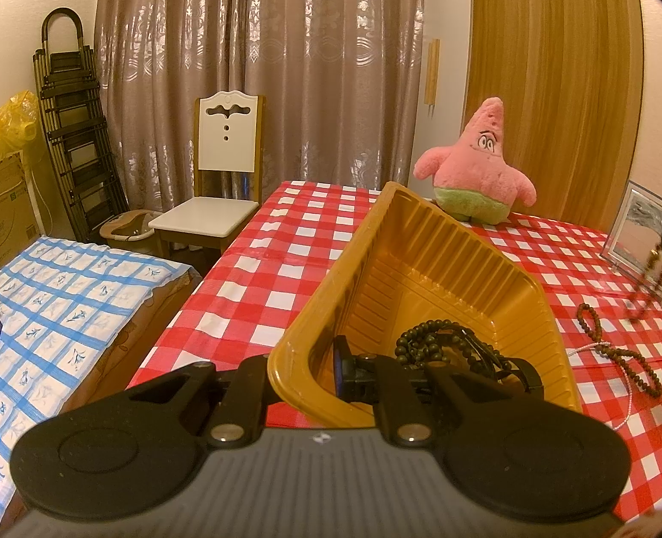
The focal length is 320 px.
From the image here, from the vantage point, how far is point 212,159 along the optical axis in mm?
1414

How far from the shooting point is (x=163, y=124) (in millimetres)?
1403

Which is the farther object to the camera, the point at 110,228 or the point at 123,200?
the point at 123,200

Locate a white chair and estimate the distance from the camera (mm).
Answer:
(218,181), 1525 mm

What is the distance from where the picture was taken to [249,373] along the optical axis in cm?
8.8

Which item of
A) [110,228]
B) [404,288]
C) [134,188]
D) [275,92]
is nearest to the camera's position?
[404,288]

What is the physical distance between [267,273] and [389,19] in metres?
1.342

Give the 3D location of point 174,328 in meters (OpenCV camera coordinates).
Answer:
(-0.147, 0.057, 0.272)

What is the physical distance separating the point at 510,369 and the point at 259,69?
1.507 meters

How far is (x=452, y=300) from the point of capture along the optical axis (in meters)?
0.319

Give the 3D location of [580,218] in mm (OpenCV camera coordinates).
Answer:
(621, -121, 602)

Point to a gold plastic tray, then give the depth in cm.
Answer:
[415,258], 32.5 cm

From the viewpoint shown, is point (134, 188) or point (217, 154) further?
point (134, 188)

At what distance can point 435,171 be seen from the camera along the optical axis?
54.2 cm

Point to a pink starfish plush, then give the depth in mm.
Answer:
(479, 164), 483 mm

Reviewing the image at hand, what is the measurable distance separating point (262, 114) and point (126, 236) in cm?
98.8

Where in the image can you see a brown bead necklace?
[615,352]

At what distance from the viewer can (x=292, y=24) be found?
3.664ft

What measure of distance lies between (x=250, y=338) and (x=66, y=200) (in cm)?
177.0

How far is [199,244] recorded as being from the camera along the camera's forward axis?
3.995ft

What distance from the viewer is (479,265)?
1.021ft
